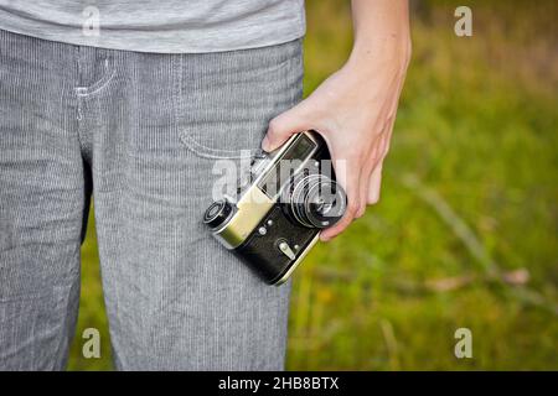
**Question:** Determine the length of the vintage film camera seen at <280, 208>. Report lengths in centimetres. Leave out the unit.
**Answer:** 12.5

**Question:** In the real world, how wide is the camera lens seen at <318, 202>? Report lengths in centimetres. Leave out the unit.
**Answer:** 4.9

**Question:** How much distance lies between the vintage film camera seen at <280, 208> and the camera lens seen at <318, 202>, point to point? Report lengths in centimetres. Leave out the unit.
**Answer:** 3.8

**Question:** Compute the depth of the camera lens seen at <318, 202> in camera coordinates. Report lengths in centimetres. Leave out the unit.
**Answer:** 113.2

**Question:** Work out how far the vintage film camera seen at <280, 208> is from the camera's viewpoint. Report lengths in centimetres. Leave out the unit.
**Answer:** 115.1

